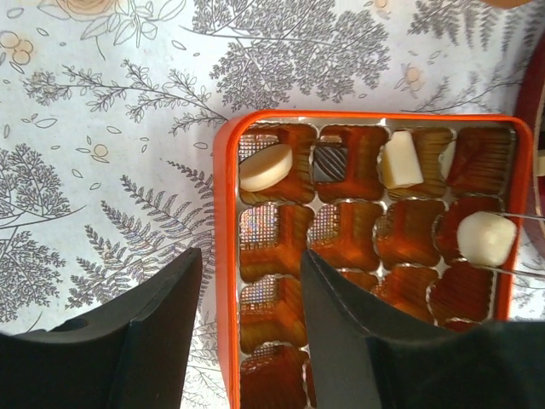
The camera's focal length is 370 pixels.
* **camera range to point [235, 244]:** 0.19 metres.
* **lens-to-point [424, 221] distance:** 0.24 metres.
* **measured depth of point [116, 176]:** 0.21 metres.
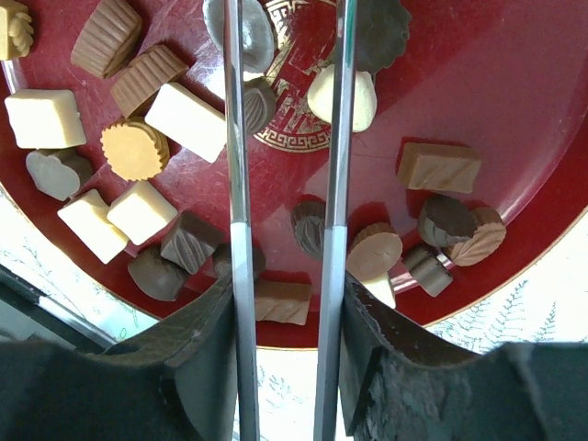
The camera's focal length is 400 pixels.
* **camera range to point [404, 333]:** 0.08 metres.
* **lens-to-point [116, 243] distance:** 0.21 metres.
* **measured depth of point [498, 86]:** 0.19 metres.
